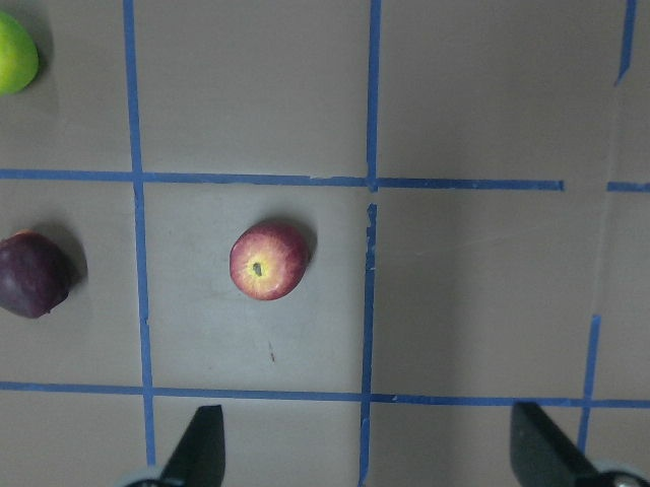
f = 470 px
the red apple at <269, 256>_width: 3.1 inches.
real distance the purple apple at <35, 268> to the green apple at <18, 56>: 7.6 inches.
